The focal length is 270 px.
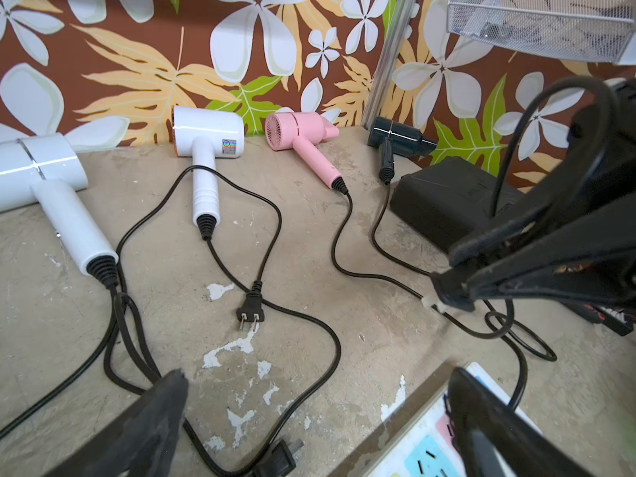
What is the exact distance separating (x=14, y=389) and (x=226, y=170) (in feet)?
1.144

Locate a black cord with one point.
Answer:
(359,275)

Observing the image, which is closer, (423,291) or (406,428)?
(406,428)

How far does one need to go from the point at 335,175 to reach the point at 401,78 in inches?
16.99

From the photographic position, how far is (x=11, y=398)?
0.668 feet

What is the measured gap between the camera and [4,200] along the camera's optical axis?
0.294 m

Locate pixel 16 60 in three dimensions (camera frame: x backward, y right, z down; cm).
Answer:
(-35.7, -40.4, -22.4)

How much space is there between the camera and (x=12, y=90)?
371 mm

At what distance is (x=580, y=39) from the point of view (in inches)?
14.69

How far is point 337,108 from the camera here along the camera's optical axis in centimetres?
73.3

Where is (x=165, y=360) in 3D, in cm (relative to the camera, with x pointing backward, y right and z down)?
(-24.4, -13.7, 10.3)

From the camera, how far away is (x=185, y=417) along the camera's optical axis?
0.712ft

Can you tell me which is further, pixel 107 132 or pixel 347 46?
pixel 347 46

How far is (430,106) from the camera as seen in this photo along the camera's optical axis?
0.674 metres

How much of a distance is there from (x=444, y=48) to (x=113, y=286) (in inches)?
29.76

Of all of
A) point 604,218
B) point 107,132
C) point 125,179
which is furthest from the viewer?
point 107,132

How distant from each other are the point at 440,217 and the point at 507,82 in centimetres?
34.3

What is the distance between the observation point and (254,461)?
0.206 m
